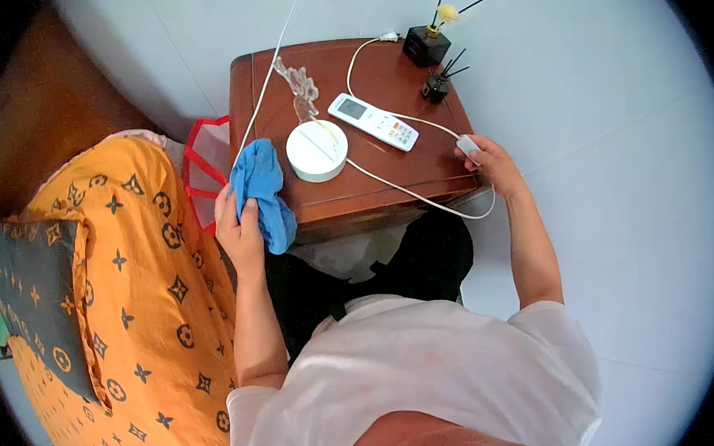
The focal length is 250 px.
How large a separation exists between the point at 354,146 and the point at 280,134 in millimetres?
133

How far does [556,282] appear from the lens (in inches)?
12.06

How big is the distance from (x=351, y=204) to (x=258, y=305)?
0.218 meters

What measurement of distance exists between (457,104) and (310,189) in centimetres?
36.4

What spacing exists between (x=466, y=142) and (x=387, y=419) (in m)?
0.422

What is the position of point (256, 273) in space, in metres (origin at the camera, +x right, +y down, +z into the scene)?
(-0.135, 0.067, 0.316)

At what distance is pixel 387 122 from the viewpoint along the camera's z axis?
42.0cm

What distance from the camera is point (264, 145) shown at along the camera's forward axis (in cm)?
34.3

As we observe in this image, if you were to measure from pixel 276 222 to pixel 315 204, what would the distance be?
3.71 inches

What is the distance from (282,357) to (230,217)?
9.82 inches

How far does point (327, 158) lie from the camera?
1.238ft

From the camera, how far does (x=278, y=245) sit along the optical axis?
0.334m

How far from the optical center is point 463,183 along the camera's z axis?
47.6 centimetres

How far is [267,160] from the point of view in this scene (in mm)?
338

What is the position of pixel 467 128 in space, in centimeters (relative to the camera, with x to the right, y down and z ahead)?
(23.3, -19.9, 46.8)

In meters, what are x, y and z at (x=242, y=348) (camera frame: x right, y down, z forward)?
(-0.173, 0.190, 0.319)

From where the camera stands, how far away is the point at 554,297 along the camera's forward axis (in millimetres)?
300

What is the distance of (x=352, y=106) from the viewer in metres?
0.424
